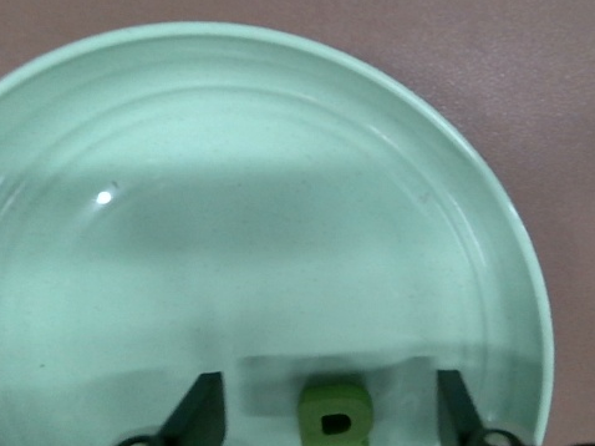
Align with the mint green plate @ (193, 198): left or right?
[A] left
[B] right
A
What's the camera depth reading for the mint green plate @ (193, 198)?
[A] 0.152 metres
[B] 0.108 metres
A
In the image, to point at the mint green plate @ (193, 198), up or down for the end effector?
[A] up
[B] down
A
